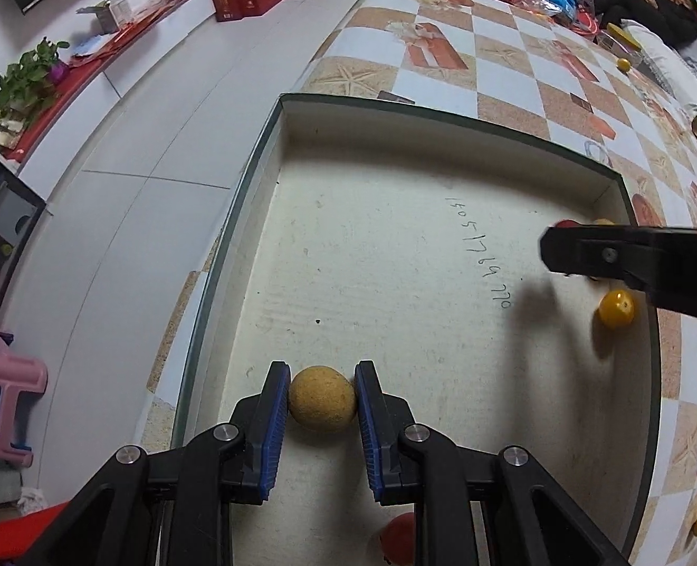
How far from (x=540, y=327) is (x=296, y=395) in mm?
119

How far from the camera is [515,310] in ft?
0.468

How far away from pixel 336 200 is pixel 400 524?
0.487ft

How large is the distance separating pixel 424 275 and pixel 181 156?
105.4cm

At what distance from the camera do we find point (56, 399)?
2.050 ft

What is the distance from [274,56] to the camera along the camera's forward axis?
113.5cm

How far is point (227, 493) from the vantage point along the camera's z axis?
2.31 inches

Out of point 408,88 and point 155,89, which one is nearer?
point 408,88

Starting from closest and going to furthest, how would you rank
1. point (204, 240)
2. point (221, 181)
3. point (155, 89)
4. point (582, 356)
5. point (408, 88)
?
point (582, 356), point (408, 88), point (204, 240), point (221, 181), point (155, 89)

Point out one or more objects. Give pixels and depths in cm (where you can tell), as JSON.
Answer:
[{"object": "shallow cream box", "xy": [425, 137], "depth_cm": 16.0}, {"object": "red tomato", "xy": [399, 538], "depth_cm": 9.0}, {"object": "yellow tomato", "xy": [617, 307]}, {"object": "tan round fruit", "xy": [322, 400], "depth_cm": 10.3}]

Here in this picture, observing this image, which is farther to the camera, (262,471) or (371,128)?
(371,128)

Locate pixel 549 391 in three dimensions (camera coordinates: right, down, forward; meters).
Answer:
(0.098, 0.051, 0.129)

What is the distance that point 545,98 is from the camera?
0.216 meters

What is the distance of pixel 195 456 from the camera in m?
0.062

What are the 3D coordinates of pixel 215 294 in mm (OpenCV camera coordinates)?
(-49, 4, 113)

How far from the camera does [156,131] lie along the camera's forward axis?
3.202ft

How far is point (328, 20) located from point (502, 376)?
1819 mm

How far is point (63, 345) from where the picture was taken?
26.94 inches
